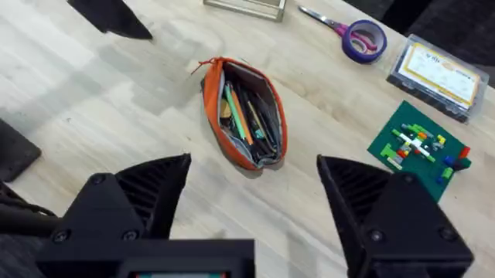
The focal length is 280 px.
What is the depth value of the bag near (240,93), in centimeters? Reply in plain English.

From the lens, the bag near (240,93) is about 54.1 centimeters away.

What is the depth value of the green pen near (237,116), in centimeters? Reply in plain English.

From the lens, the green pen near (237,116) is about 51.7 centimeters away.

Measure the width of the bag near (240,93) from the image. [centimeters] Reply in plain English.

The bag near (240,93) is approximately 12.2 centimeters in width.

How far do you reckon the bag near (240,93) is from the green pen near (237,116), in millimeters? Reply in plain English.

distance from the bag near (240,93) to the green pen near (237,116) is roughly 54 millimeters

